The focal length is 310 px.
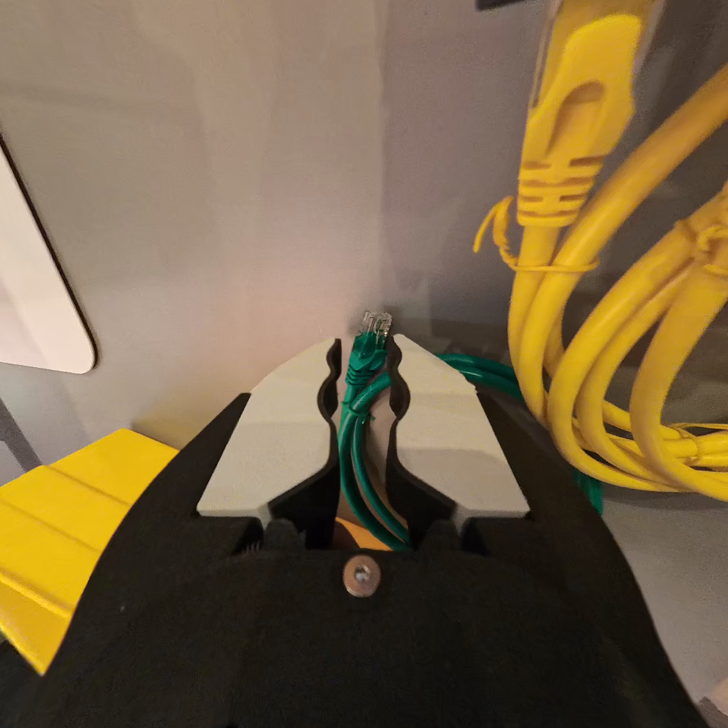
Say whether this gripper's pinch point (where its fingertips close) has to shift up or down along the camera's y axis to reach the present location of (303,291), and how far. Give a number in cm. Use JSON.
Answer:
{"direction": "up", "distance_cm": 2.5}

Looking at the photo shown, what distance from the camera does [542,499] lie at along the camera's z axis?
0.064 meters

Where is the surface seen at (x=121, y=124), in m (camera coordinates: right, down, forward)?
(-0.111, -0.109, 0.139)

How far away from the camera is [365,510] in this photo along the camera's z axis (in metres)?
0.178

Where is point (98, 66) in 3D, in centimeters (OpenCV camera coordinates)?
(-11.4, -12.8, 13.1)

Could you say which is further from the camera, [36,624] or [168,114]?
[36,624]

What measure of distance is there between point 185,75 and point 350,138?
0.243 ft

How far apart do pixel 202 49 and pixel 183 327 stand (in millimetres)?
127

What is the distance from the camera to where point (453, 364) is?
5.18 inches

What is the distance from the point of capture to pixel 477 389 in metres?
0.142

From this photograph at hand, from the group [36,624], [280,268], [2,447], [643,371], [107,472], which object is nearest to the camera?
[643,371]

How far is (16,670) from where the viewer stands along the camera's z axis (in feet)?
2.298

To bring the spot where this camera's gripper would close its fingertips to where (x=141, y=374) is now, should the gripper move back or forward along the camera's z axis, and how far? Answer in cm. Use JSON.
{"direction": "forward", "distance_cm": 7.0}

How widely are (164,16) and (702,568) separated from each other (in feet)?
1.086

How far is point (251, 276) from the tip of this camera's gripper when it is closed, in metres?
0.067

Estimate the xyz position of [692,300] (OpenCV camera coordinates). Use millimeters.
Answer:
(60, -12, 56)

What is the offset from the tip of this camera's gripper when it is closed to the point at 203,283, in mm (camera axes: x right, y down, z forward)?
(-86, -33, 21)

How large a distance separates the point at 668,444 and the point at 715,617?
0.451 ft

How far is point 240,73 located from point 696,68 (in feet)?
0.476

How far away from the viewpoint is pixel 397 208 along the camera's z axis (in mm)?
120

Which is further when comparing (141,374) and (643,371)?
(141,374)

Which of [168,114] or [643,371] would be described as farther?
[168,114]

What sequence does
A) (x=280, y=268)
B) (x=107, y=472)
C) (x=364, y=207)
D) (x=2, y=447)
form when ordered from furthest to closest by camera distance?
(x=2, y=447), (x=107, y=472), (x=280, y=268), (x=364, y=207)

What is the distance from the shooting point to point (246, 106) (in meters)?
0.121

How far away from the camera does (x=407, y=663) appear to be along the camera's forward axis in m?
0.041

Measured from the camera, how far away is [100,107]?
139mm

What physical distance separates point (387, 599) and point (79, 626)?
0.156 feet
